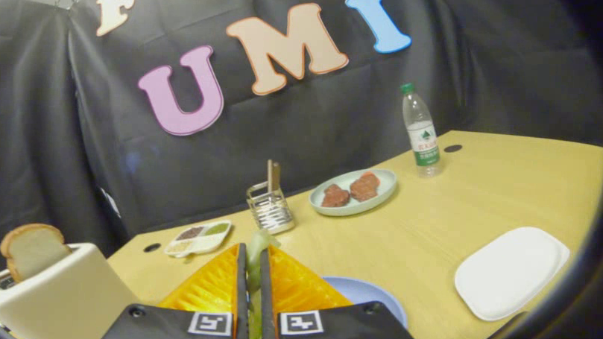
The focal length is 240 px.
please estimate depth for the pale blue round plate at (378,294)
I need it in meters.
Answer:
0.235 m
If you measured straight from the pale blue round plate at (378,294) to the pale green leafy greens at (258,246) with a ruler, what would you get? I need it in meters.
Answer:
0.188 m
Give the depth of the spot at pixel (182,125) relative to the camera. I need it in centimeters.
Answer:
81.5 cm
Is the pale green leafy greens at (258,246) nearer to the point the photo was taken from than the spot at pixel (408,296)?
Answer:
yes
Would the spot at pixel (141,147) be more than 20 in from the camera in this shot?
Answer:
yes
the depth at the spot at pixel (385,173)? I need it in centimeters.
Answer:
60.9 cm
